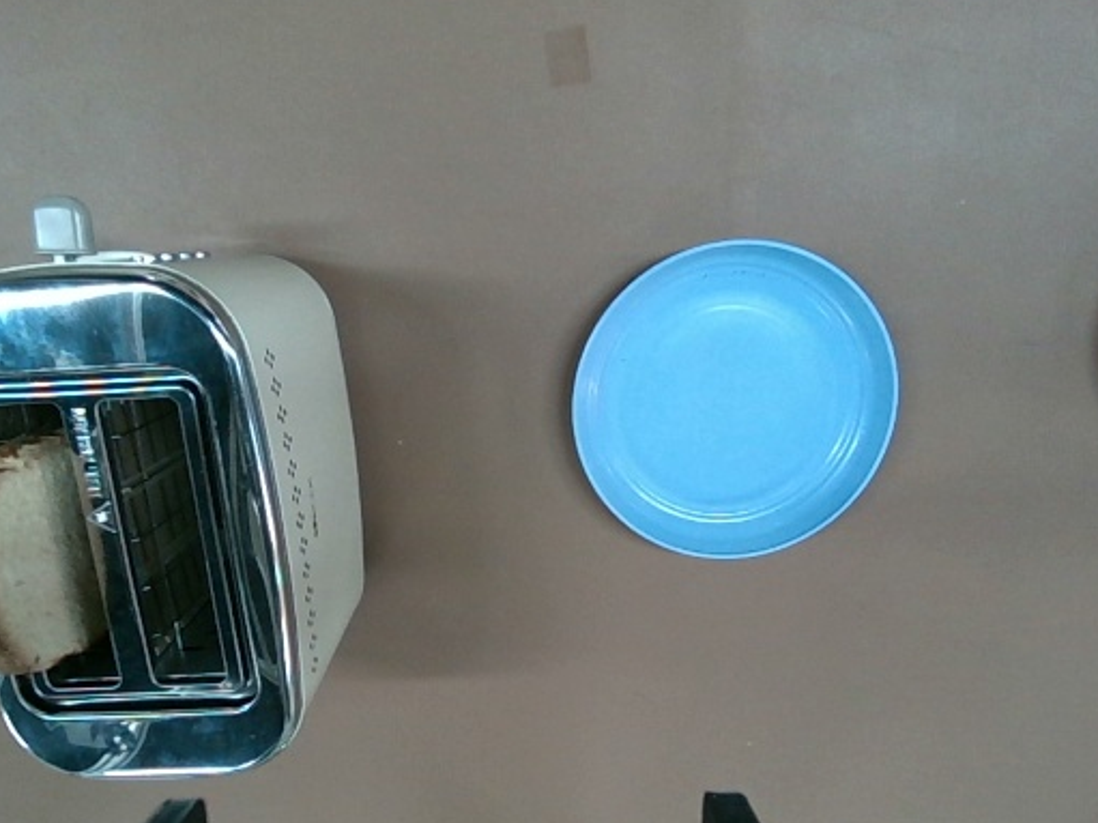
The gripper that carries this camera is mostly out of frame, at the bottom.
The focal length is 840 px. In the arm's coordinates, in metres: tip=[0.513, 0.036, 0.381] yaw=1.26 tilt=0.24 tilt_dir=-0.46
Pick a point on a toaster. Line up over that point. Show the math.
Toaster: at (190, 374)
Going straight down, the gripper lands at: (519, 398)
Offset right in the image ~ -0.133 m
Offset up in the image ~ 0.050 m
Image right, in the arm's axes = (cos(yaw), sin(yaw)) = (cos(1.26), sin(1.26)) = (0.306, 0.952)
Image up, in the arm's axes = (-sin(yaw), cos(yaw)) = (-0.952, 0.306)
Move = offset right * image right + offset up * image up = -0.133 * (0.306, 0.952) + 0.050 * (-0.952, 0.306) = (-0.088, -0.111) m
New position = tip + move = (0.513, 0.036) + (-0.088, -0.111) = (0.425, -0.075) m
Length of the move = sqrt((-0.088)**2 + (-0.111)**2) = 0.142 m
Lined up already (within 0.02 m)? 0.142 >= 0.02, so no
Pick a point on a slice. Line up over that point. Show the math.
Slice: at (7, 529)
Going straight down, the gripper lands at: (519, 398)
Offset right in the image ~ -0.207 m
Offset up in the image ~ -0.009 m
Image right, in the arm's axes = (cos(yaw), sin(yaw)) = (cos(1.26), sin(1.26)) = (0.306, 0.952)
Image up, in the arm's axes = (-sin(yaw), cos(yaw)) = (-0.952, 0.306)
Move = offset right * image right + offset up * image up = -0.207 * (0.306, 0.952) + (-0.009) * (-0.952, 0.306) = (-0.055, -0.200) m
New position = tip + move = (0.513, 0.036) + (-0.055, -0.200) = (0.458, -0.164) m
Length of the move = sqrt((-0.055)**2 + (-0.200)**2) = 0.207 m
Lined up already (within 0.02 m)? 0.207 >= 0.02, so no
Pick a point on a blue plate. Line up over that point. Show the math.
Blue plate: at (738, 374)
Going straight down, the gripper lands at: (519, 398)
Offset right in the image ~ 0.137 m
Offset up in the image ~ 0.015 m
Image right, in the arm's axes = (cos(yaw), sin(yaw)) = (cos(1.26), sin(1.26)) = (0.306, 0.952)
Image up, in the arm's axes = (-sin(yaw), cos(yaw)) = (-0.952, 0.306)
Move = offset right * image right + offset up * image up = 0.137 * (0.306, 0.952) + 0.015 * (-0.952, 0.306) = (0.028, 0.135) m
New position = tip + move = (0.513, 0.036) + (0.028, 0.135) = (0.541, 0.171) m
Length of the move = sqrt(0.028**2 + 0.135**2) = 0.138 m
Lined up already (within 0.02 m)? 0.138 >= 0.02, so no
